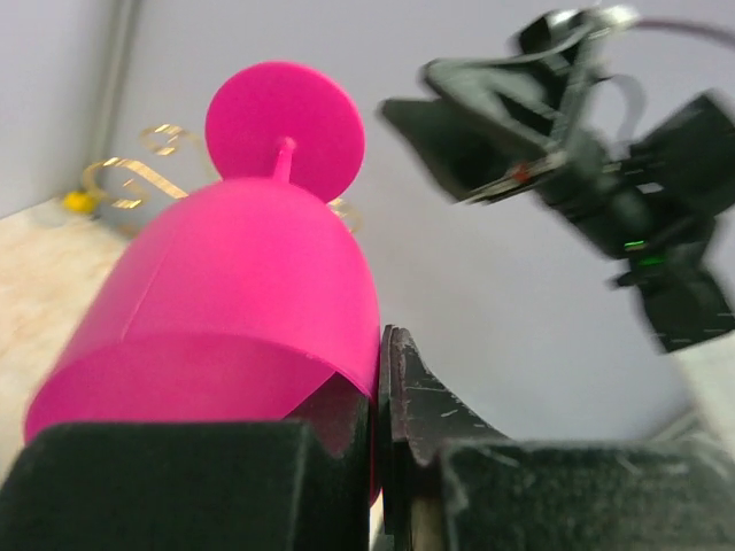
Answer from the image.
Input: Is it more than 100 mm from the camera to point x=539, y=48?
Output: yes
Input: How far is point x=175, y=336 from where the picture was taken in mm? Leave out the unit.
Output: 93
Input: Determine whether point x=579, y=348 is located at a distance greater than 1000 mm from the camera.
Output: no
